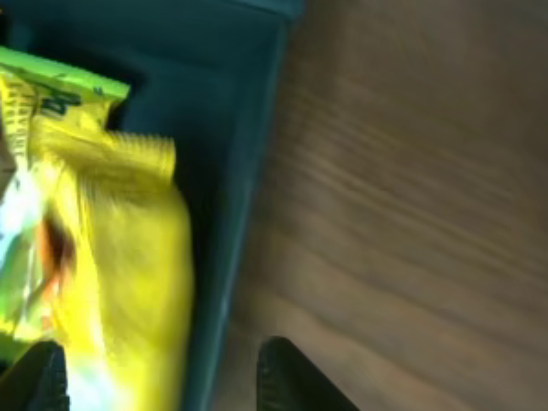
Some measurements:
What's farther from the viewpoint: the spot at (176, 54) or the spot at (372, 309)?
The spot at (372, 309)
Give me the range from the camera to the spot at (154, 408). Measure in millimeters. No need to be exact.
Around 211 mm
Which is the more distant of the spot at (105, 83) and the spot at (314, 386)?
The spot at (105, 83)
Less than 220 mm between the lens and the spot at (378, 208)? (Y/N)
N
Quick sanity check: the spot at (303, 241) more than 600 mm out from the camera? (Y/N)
N
